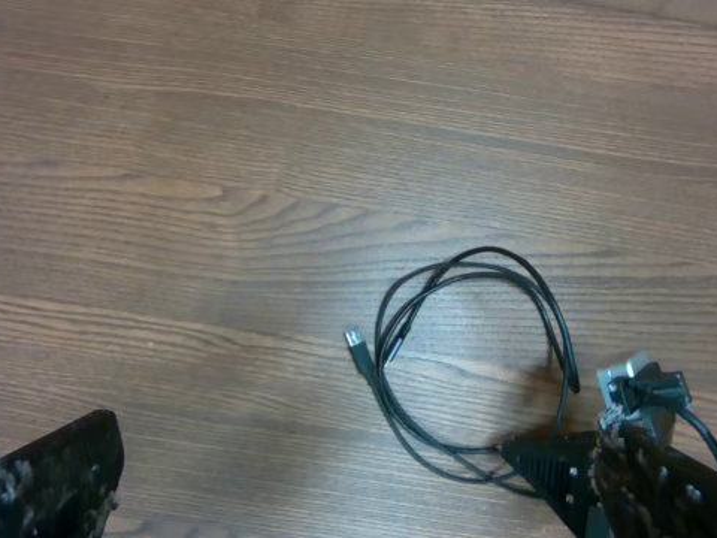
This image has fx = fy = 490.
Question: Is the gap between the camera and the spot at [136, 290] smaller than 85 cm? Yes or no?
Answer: yes

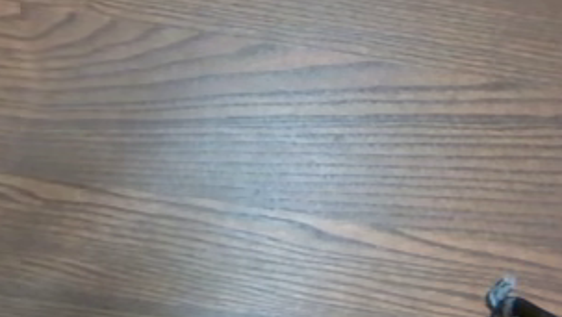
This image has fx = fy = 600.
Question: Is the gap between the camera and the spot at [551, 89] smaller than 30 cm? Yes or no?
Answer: no

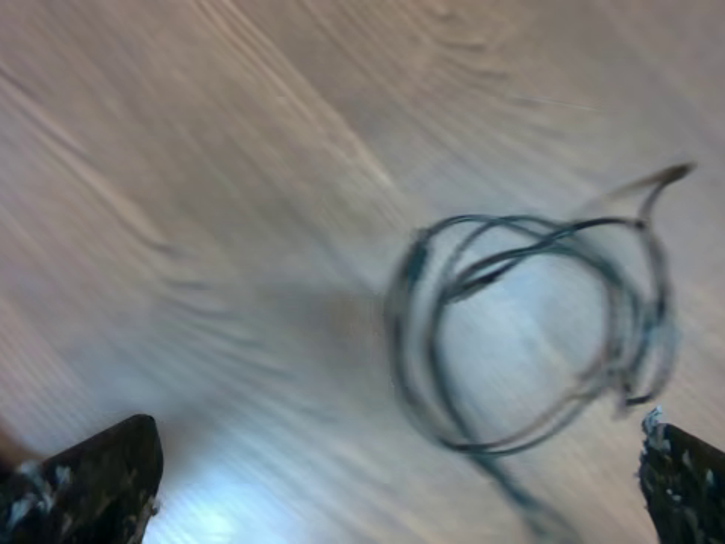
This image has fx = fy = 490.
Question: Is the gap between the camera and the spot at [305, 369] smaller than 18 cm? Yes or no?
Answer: no

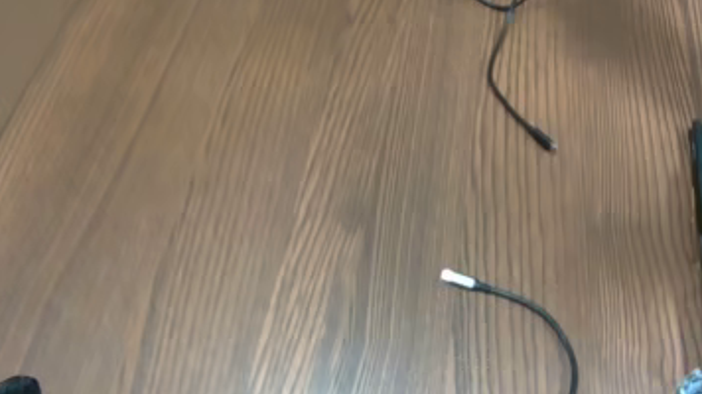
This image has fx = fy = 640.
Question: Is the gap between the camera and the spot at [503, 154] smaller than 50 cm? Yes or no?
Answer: no

